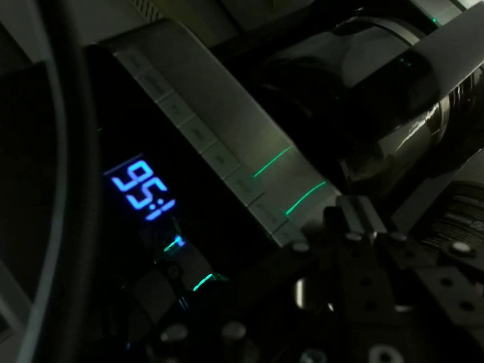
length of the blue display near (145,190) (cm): 2.7
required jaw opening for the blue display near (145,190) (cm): 1.5
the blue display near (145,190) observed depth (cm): 15.4
